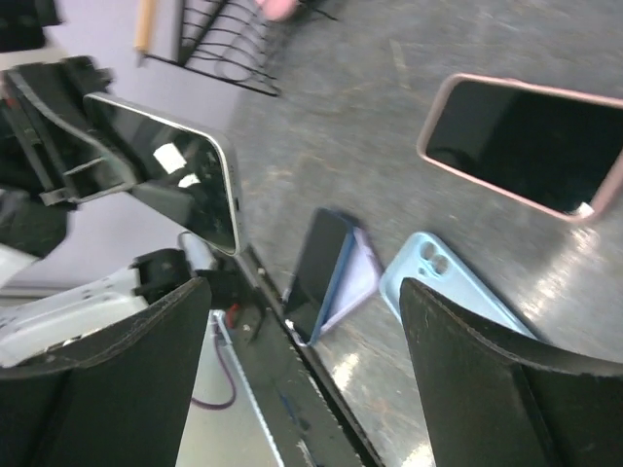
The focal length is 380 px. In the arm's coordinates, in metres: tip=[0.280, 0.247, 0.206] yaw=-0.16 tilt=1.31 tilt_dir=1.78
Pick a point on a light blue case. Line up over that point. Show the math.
Light blue case: at (424, 260)
Spot straight below the gripper: (526, 306)
Gap right in the picture ≈ -0.079 m
Gap up in the picture ≈ 0.045 m
Picture right, in the arm's axes = (cos(yaw), sin(yaw)) = (cos(-0.16), sin(-0.16)) = (0.987, -0.159)
Picture up, in the arm's axes = (-sin(yaw), cos(yaw)) = (0.159, 0.987)
Move = gap right × picture right + gap up × picture up = -0.079 × (0.987, -0.159) + 0.045 × (0.159, 0.987) = (-0.071, 0.057) m
New position = tip + move = (0.280, 0.247) + (-0.071, 0.057) = (0.209, 0.304) m
Length of the move = √((-0.071)² + 0.057²) = 0.091 m
Lined up already (within 0.02 m)? 0.091 ≥ 0.02, so no
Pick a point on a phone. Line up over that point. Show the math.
Phone: at (541, 145)
Spot straight below the gripper: (526, 306)
Gap right in the picture ≈ 0.032 m
Gap up in the picture ≈ 0.105 m
Picture right, in the arm's axes = (cos(yaw), sin(yaw)) = (cos(-0.16), sin(-0.16)) = (0.987, -0.159)
Picture up, in the arm's axes = (-sin(yaw), cos(yaw)) = (0.159, 0.987)
Move = gap right × picture right + gap up × picture up = 0.032 × (0.987, -0.159) + 0.105 × (0.159, 0.987) = (0.048, 0.099) m
New position = tip + move = (0.280, 0.247) + (0.048, 0.099) = (0.328, 0.346) m
Length of the move = √(0.048² + 0.099²) = 0.110 m
Lined up already (within 0.02 m)? 0.110 ≥ 0.02, so no
